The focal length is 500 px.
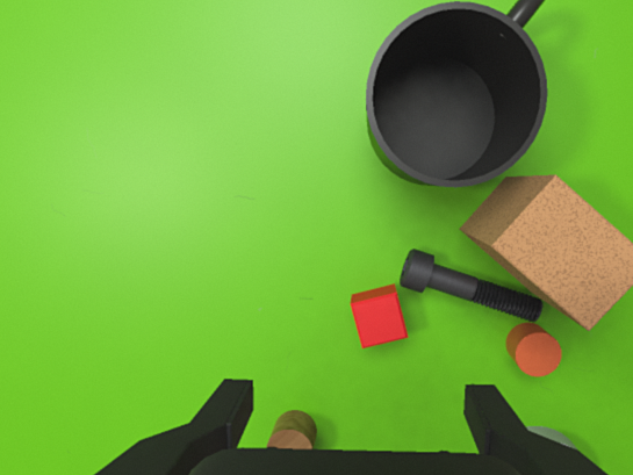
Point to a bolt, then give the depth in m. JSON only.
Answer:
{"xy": [466, 287], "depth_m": 0.297}

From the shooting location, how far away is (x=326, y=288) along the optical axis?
1.070 feet

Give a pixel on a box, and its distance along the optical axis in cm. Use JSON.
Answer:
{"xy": [556, 246], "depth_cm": 22.4}

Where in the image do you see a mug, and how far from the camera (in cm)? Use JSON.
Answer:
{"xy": [458, 92], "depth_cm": 30.0}

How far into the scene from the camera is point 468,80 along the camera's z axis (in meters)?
0.30

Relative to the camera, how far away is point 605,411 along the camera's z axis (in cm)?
31.6

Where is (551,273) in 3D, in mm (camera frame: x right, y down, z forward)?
(108, 17, 225)

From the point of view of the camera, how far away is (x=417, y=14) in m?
0.22

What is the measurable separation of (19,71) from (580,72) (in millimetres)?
346

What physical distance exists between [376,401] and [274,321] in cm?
8.6

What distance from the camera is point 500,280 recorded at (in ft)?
1.03

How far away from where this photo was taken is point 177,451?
0.12m

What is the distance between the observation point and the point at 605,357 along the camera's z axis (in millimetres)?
312

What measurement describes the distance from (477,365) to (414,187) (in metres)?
0.12

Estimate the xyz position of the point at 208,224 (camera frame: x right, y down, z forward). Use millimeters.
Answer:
(-69, -8, 330)

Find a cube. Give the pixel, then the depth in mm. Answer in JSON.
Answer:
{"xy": [378, 316], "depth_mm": 296}

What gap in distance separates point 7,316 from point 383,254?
0.25 meters

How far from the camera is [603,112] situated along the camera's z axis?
296mm

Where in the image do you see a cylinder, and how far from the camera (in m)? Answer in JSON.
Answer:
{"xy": [294, 431], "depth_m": 0.311}
